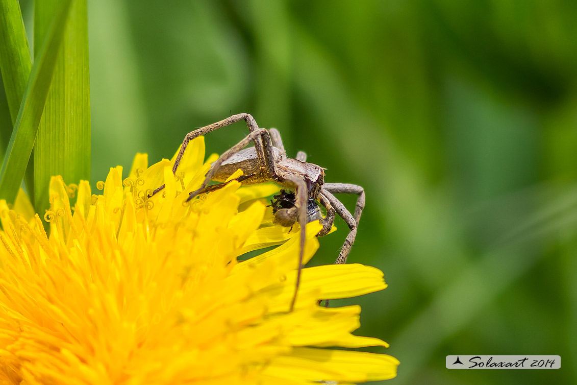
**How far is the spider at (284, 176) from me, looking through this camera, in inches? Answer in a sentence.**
The spider at (284, 176) has a depth from the camera of 2.1 inches.

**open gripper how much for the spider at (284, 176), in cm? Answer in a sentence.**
The physical width of the spider at (284, 176) comes out to 1.7 centimetres.

